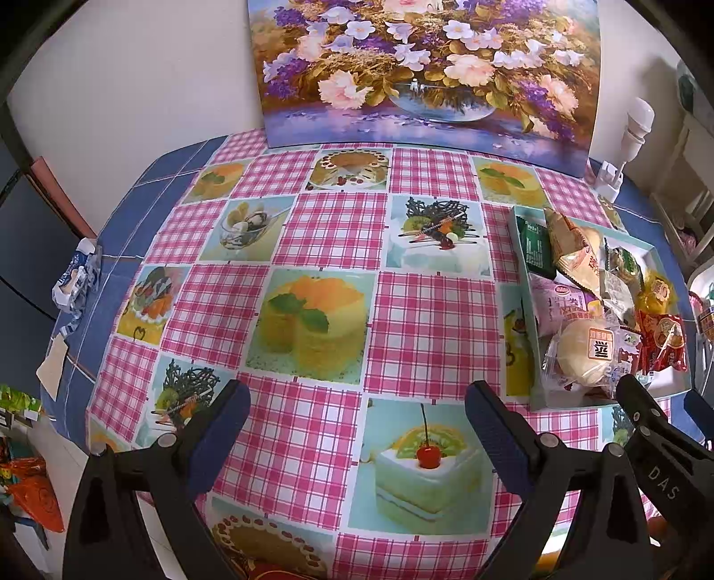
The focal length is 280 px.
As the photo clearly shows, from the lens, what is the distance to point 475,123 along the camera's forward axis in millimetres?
338

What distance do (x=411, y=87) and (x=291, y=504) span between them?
1.782 ft

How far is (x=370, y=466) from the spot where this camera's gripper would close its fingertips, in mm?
116

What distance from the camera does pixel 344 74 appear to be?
0.320 m

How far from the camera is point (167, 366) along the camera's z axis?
0.842ft

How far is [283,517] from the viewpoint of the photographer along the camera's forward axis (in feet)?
0.572

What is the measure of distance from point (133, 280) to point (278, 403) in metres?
0.329

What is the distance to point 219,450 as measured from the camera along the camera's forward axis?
0.247 ft

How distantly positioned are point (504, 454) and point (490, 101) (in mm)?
466

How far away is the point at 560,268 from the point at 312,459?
0.912 ft

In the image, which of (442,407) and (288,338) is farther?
(288,338)

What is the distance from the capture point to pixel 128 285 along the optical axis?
328 mm

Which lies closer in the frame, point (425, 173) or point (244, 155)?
point (425, 173)

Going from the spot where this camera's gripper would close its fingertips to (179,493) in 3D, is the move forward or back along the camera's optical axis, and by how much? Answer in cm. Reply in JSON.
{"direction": "back", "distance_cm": 8.5}

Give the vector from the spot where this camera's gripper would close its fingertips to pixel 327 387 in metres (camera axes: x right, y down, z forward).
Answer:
(-0.024, 0.036, 0.102)

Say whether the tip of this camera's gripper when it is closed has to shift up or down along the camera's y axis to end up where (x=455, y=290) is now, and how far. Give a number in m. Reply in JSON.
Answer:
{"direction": "up", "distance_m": 0.051}

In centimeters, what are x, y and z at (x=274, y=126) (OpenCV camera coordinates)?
(-14.8, -32.7, 40.5)

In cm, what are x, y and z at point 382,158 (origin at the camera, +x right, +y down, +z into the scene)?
(4.2, -22.9, 37.9)

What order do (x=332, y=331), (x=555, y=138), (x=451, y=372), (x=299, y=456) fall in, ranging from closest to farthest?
(x=299, y=456)
(x=451, y=372)
(x=332, y=331)
(x=555, y=138)

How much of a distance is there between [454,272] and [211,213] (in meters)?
0.362

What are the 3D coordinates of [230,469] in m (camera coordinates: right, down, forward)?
(-0.115, 0.148, 0.198)

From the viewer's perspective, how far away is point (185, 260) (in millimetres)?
330

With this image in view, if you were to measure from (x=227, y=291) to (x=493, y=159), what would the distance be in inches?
17.62

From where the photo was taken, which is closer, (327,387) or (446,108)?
(327,387)

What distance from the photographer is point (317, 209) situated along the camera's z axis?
33.8cm

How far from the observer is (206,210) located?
37.6 centimetres

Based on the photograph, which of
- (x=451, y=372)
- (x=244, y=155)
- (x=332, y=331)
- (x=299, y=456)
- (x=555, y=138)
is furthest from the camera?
(x=244, y=155)
